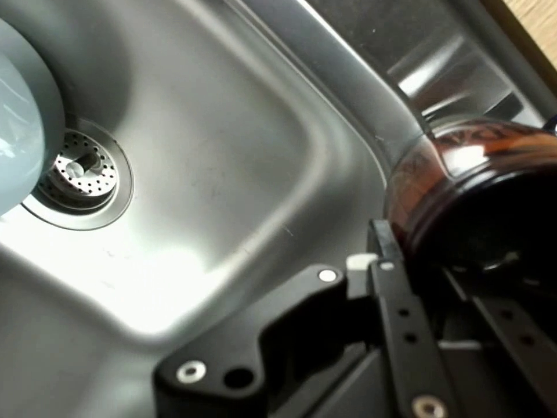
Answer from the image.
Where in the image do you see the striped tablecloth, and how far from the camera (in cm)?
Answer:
Not found.
Tell me how far into the scene the sink at (217, 151) sits, measured from the camera. [cm] No need to be exact.
Answer:
39 centimetres.
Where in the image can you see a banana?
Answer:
No banana visible.
